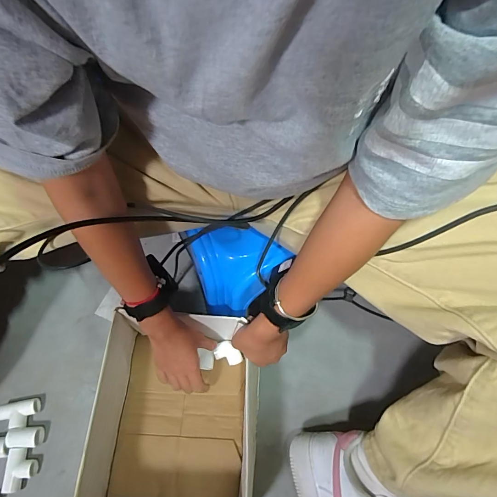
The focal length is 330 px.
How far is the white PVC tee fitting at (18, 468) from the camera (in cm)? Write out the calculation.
Endpoints: (15, 448), (15, 492)
Physical size ≈ 7.1 cm
Size in pixels = 492 - 448 = 44 px
Distance = focal length * physical size / size in pixels = 330 * 7.1 / 44 = 53.2 cm
